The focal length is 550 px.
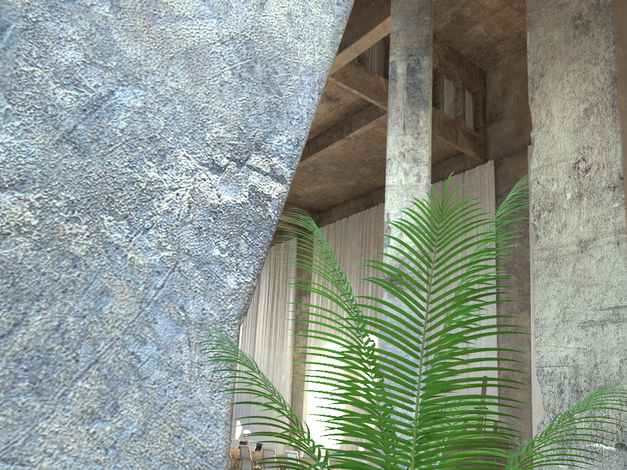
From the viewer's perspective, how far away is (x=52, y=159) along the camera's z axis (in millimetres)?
1171

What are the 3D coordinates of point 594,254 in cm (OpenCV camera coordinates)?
(179, 13, 354)

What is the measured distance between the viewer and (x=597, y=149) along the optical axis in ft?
12.3

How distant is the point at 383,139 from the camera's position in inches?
620

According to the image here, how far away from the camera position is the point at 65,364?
3.54 ft

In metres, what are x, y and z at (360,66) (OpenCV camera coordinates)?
(1.04, -3.71, 12.96)

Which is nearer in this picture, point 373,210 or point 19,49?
point 19,49

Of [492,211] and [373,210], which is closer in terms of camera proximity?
[492,211]

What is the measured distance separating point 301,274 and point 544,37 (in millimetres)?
17086

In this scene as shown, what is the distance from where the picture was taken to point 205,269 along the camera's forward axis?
4.35ft

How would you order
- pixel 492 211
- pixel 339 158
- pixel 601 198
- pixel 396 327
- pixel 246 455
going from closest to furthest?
pixel 396 327 < pixel 601 198 < pixel 246 455 < pixel 492 211 < pixel 339 158

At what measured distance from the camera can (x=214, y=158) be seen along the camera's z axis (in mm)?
1419

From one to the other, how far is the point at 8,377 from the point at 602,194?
11.8 ft

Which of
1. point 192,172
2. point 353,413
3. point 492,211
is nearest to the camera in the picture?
point 353,413

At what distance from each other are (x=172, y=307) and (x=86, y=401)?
276mm

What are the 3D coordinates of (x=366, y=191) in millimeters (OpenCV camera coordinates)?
(1802, -1425, 19034)

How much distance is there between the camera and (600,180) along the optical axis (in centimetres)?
366

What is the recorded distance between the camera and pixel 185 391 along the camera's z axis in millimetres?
1217

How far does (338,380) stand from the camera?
0.74m

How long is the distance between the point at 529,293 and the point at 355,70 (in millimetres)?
6581

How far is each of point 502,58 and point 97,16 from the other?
52.8 ft

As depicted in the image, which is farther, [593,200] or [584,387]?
[593,200]

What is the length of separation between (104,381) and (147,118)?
24.1 inches
